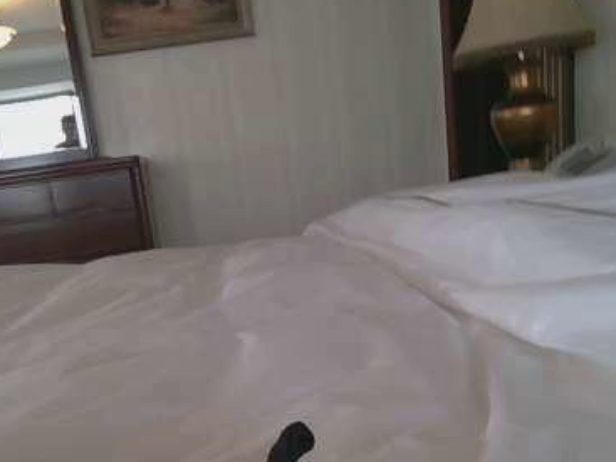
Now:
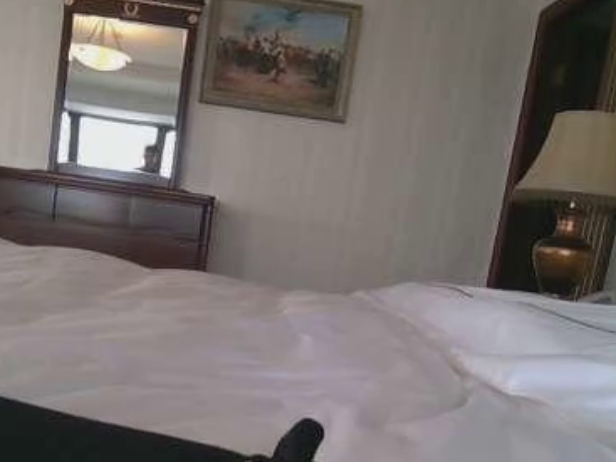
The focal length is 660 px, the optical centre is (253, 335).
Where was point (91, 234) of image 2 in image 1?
[20, 232]
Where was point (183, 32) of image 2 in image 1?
out of view
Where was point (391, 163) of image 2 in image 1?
[316, 65]
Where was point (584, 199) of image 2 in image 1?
[532, 44]
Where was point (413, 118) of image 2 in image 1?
[326, 8]
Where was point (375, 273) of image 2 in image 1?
[330, 186]
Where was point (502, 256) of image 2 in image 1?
[457, 133]
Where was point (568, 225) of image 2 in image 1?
[522, 80]
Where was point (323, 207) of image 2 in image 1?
[257, 132]
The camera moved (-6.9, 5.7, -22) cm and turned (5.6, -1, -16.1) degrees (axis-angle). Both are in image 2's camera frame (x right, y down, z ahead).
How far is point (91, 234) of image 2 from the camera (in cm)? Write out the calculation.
Match in image 1: (20, 232)
Lens distortion: small
Corrected for the turn = (20, 232) rotated by (-5.6, 1, 16.1) degrees = (64, 239)
Parallax in x = 64 − 91 = -27 px
Pixels from centre = 64 − 253 = -189 px
Depth = (focal length × move right − pixels from centre × move ahead) ÷ parallax = (660 × (-6.9) − (-189) × (-22)) ÷ (-27) = (-4554 − 4158) ÷ (-27) = -8712 ÷ (-27) = 322.7 cm
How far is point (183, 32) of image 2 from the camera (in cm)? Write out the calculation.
Match in image 1: out of view, so can't triangulate
Depth ≈ 345.6 cm
